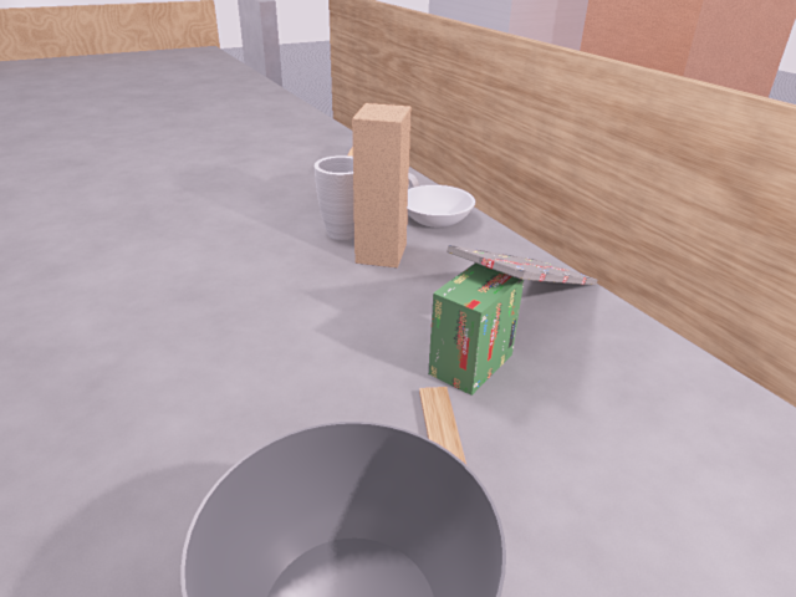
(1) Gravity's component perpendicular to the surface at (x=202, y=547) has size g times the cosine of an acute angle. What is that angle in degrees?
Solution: 84 deg
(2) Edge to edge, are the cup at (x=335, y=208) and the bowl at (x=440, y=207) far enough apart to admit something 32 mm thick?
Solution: yes
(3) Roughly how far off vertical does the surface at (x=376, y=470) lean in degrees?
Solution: 17 deg
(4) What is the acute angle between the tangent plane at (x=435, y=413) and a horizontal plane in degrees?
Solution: 0 deg
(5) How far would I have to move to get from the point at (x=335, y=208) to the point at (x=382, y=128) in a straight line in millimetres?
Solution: 125 mm
